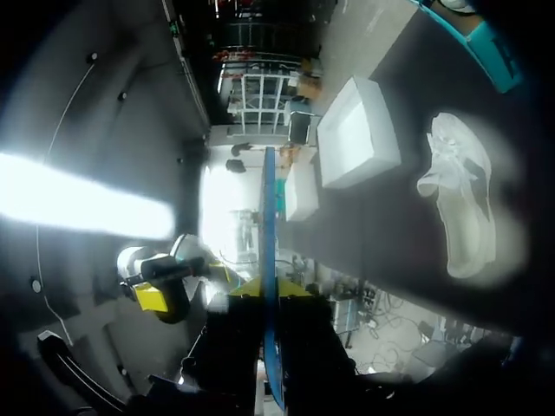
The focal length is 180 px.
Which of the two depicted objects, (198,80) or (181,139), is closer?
(198,80)

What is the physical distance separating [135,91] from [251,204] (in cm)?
367.1

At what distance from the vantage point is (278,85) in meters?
3.03

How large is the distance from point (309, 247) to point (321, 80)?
9.560ft

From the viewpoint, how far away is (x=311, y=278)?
3225mm

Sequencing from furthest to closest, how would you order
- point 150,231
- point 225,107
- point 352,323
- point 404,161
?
point 225,107, point 150,231, point 352,323, point 404,161

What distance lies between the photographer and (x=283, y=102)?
3.80 metres

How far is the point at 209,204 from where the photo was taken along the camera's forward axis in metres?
4.56

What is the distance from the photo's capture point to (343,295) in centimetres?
178.0

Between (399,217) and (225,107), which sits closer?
(399,217)

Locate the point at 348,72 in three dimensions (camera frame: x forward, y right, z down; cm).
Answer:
(168.9, 96.4, -173.0)

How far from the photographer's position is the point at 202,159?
4644 millimetres

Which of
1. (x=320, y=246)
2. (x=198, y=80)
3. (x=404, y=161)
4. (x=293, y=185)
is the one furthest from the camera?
(x=198, y=80)

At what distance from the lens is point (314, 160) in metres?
1.14

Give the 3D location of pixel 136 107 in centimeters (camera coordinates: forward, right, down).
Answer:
(204.1, -221.9, -166.0)

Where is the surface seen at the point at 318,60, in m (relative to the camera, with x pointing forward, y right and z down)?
(2.465, 0.860, -2.742)

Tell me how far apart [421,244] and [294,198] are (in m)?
0.87

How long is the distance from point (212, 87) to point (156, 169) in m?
2.74

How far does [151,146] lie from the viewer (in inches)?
110.80

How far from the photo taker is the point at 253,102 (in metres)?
3.74

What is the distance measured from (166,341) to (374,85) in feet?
16.52

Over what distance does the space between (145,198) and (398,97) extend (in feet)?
12.13
